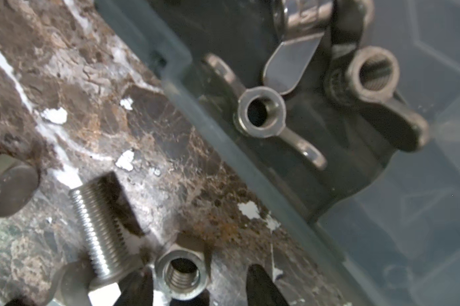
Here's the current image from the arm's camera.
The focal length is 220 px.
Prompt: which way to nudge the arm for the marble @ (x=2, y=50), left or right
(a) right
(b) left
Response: b

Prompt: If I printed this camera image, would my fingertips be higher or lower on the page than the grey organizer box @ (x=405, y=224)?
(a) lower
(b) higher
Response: a

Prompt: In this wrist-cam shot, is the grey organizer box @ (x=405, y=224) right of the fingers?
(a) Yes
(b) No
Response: a

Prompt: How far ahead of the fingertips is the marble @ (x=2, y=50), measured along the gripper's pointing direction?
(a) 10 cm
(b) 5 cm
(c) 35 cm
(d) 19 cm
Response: b

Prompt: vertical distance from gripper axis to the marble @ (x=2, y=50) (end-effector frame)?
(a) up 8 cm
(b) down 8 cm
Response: a

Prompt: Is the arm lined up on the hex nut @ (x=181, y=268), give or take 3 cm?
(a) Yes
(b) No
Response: a

